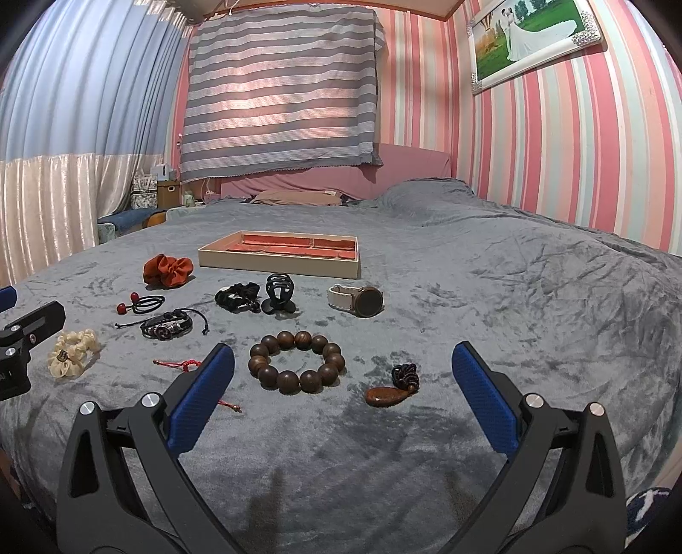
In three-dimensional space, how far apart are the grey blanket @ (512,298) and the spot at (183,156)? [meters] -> 2.55
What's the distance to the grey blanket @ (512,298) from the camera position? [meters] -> 0.39
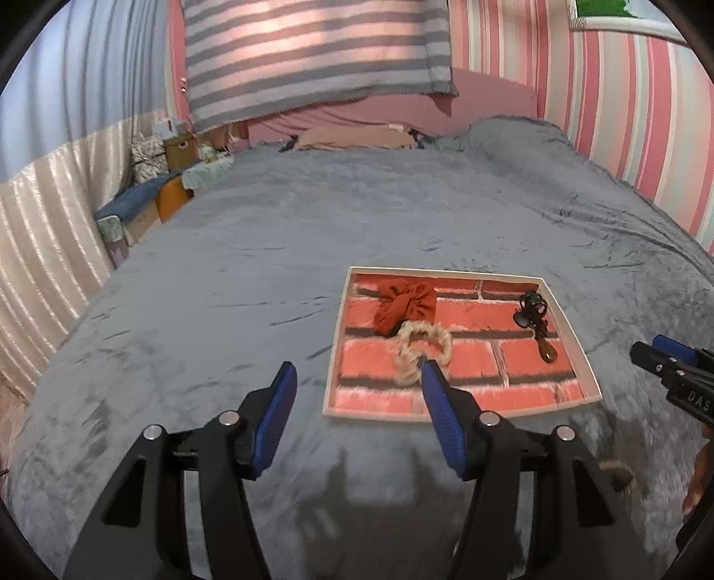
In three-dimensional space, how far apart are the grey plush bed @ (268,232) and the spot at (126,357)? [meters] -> 0.40
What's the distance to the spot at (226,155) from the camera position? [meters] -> 1.57
